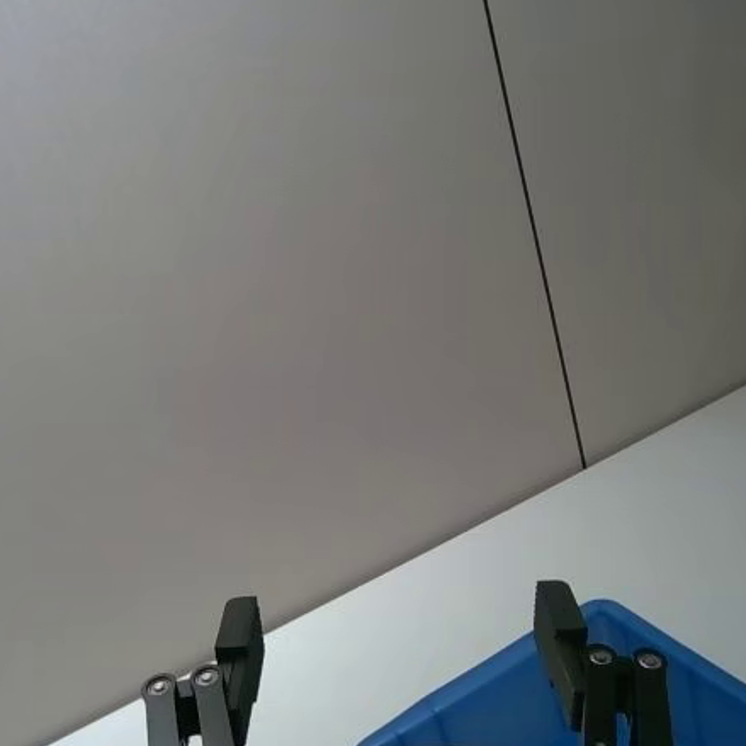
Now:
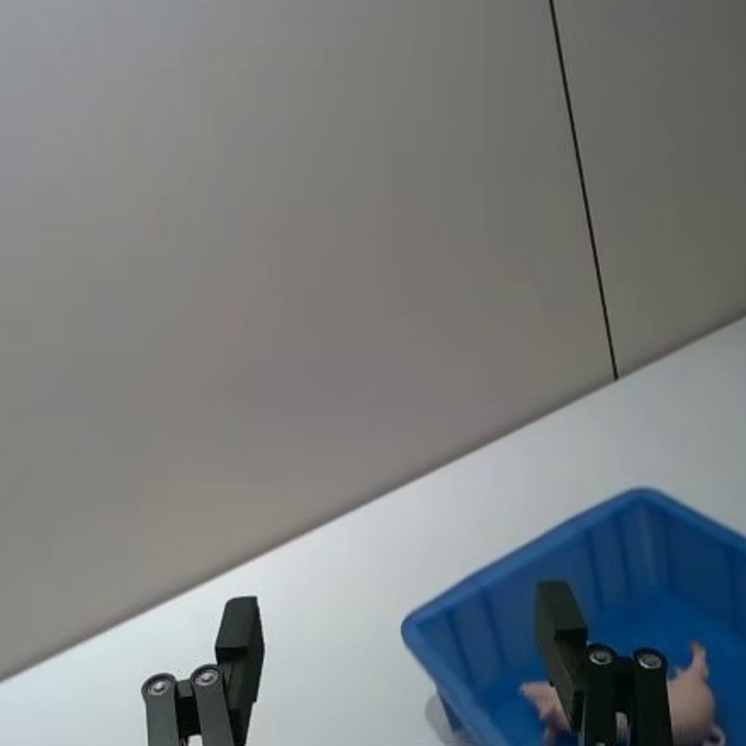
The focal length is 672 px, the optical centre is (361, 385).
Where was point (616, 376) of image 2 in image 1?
[583, 464]
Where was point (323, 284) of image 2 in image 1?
[284, 379]
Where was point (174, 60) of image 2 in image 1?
[136, 163]
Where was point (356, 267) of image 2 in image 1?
[317, 362]
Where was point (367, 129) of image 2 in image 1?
[329, 228]
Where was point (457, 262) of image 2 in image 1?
[420, 355]
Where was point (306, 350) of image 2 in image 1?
[267, 446]
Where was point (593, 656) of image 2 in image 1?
on the gripper
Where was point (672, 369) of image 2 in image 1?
[637, 459]
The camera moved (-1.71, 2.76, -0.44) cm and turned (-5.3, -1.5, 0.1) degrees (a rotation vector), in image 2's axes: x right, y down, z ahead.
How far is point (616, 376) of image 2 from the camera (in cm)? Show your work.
Same point in image 1: (583, 464)
Lens distortion: small
Corrected for the turn = (583, 464) rotated by (5.3, 1.5, -0.1) degrees = (601, 402)
Disparity in y = 402 − 376 = 26 px
Pixels from centre = 402 − 385 = 17 px
Depth = (focal length × move down − pixels from centre × move ahead) / disparity = (672 × 2.76 − 17 × (-0.44)) / 26 = (1854.72 − (-7.48)) / 26 = 1862.2 / 26 = 71.6 cm
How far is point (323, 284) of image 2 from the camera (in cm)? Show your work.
Same point in image 1: (284, 379)
Lens distortion: small
Corrected for the turn = (284, 379) rotated by (5.3, 1.5, -0.1) degrees = (301, 317)
Disparity in y = 317 − 284 = 33 px
Pixels from centre = 317 − 385 = -68 px
Depth = (focal length × move down − pixels from centre × move ahead) / disparity = (672 × 2.76 − (-68) × (-0.44)) / 33 = (1854.72 − 29.92) / 33 = 1824.8 / 33 = 55.3 cm
